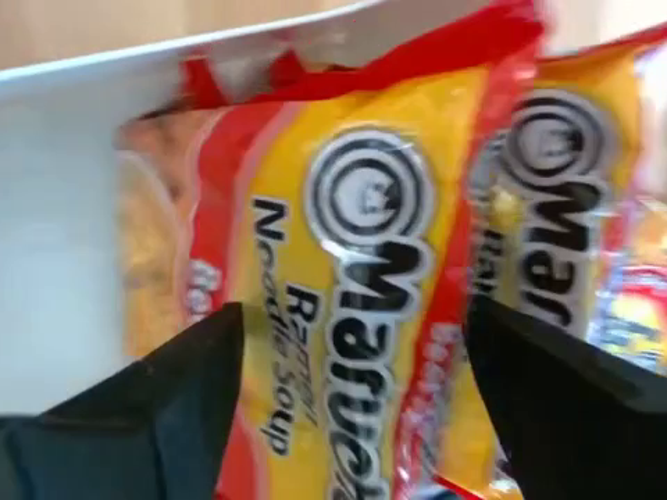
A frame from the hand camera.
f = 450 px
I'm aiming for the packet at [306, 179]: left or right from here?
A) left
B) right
A
